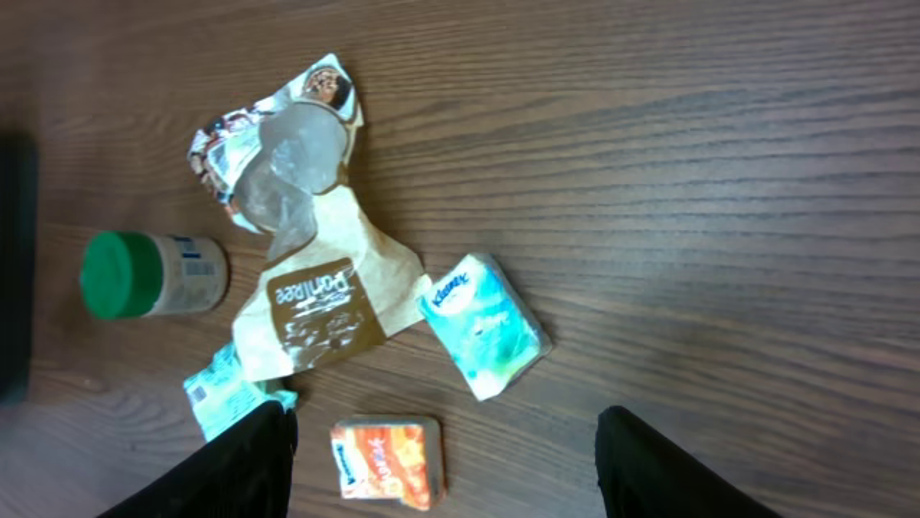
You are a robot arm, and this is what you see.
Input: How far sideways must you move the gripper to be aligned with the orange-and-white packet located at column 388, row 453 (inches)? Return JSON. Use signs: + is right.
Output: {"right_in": -1.7}
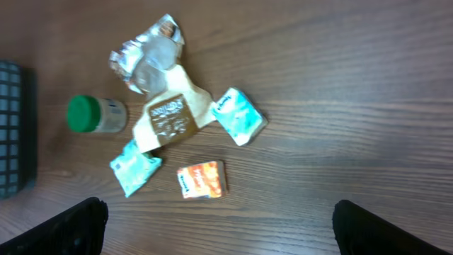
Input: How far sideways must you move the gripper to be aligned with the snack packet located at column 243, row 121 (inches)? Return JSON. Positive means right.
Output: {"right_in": 1.0}
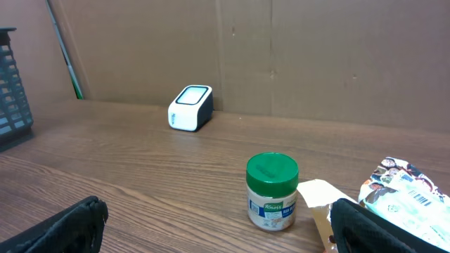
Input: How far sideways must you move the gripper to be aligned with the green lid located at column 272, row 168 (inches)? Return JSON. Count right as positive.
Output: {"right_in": 2.4}
